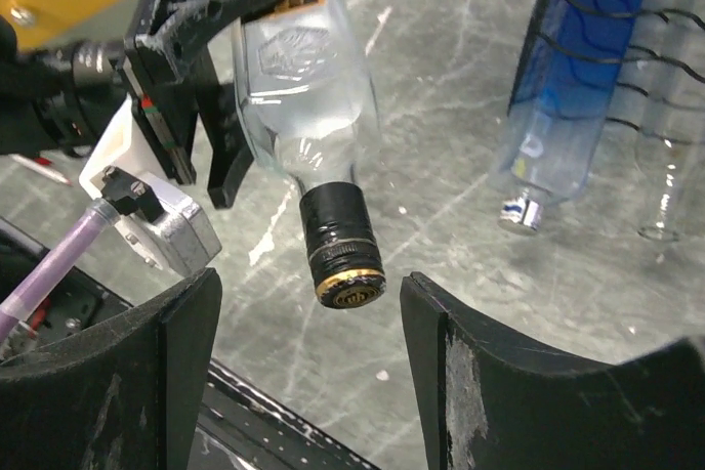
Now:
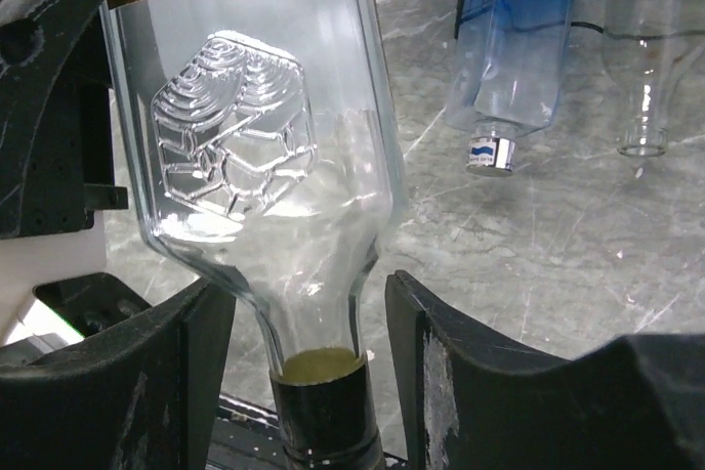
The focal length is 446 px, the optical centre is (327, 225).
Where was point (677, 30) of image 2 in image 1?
[704, 139]
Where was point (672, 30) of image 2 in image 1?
[700, 138]
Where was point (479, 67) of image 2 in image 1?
[519, 139]
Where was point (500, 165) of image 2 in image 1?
[527, 223]
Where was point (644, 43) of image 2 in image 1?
[669, 143]
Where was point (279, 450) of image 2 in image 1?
[286, 445]
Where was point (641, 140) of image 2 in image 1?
[658, 224]
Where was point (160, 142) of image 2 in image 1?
moved
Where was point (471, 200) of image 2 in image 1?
[500, 255]
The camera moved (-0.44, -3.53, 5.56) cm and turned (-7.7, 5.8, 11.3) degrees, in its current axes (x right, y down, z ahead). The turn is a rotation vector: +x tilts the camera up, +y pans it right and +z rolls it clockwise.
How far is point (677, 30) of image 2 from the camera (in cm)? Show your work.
Same point in image 1: (704, 139)
Lens distortion: small
Without the rotation = (704, 139) rotated by (7.7, -5.8, -11.3) degrees = (619, 17)
Shift in x = 619 - 677 = -58 px
Pixels from centre = 619 - 327 = 292 px
Depth = (focal length × move right - pixels from centre × move ahead) / shift = (446 × (-0.44) - 292 × 5.56) / (-58) = (-196.24 - 1623.52) / (-58) = -1819.76 / (-58) = 31.4 cm
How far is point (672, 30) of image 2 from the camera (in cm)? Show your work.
Same point in image 1: (700, 138)
Lens distortion: small
Without the rotation = (700, 138) rotated by (7.7, -5.8, -11.3) degrees = (615, 17)
Shift in x = 615 - 672 = -57 px
Pixels from centre = 615 - 327 = 288 px
Depth = (focal length × move right - pixels from centre × move ahead) / shift = (446 × (-0.44) - 288 × 5.56) / (-57) = (-196.24 - 1601.28) / (-57) = -1797.52 / (-57) = 31.5 cm
